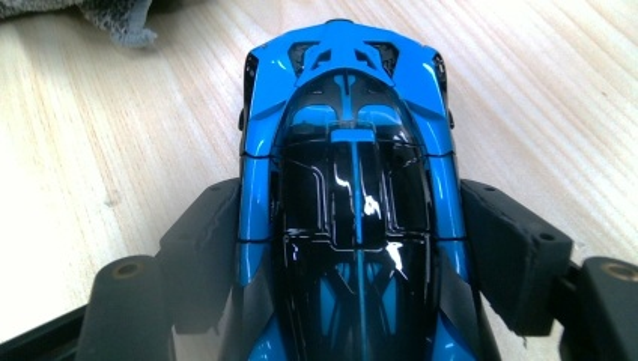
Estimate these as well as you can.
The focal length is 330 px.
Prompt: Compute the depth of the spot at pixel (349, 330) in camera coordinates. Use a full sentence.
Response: Looking through the camera, the spot at pixel (349, 330) is about 65mm away.

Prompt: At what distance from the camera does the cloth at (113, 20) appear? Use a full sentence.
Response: The distance between the lens and the cloth at (113, 20) is 129mm.

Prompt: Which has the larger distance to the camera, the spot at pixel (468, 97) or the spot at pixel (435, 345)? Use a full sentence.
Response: Seen from the camera, of the spot at pixel (468, 97) and the spot at pixel (435, 345) the further one is the spot at pixel (468, 97).

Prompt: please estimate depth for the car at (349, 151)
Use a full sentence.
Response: Looking through the camera, the car at (349, 151) is about 76mm away.

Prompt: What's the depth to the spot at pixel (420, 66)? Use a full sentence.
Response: The depth at the spot at pixel (420, 66) is 92mm.

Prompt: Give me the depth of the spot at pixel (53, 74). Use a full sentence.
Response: The spot at pixel (53, 74) appears at a camera distance of 138mm.

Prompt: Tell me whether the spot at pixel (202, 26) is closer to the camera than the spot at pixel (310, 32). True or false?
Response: False.

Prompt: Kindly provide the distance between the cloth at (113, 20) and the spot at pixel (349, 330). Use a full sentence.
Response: The Euclidean distance from the cloth at (113, 20) to the spot at pixel (349, 330) measures 143mm.

